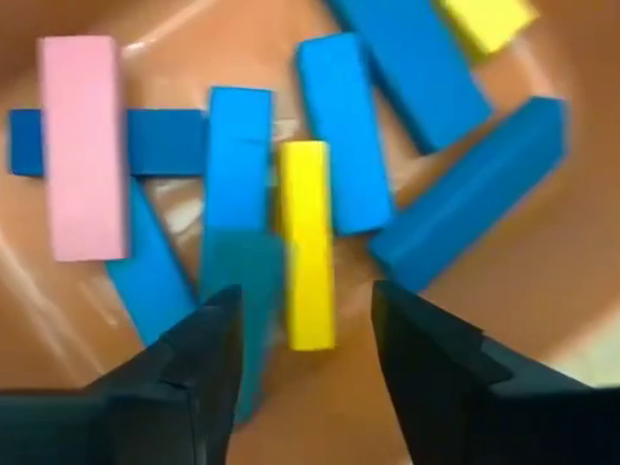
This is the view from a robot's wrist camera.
Query: To list the pink bar ahead of the blue block seen at x=438, y=226 when naming things across the image from one edge to the other, which edge, right or left, do you begin at?
(a) right
(b) left
Result: (b) left
Query: Suppose the picture were reflected as in a mirror. Where would the pink bar sit relative to the gripper, left or right?
(a) right
(b) left
Result: (a) right
Query: If the picture were rotated 90 degrees clockwise, would the yellow block seen at x=304, y=155 appear below or above the blue block seen at x=438, y=226?
(a) below
(b) above
Result: (b) above
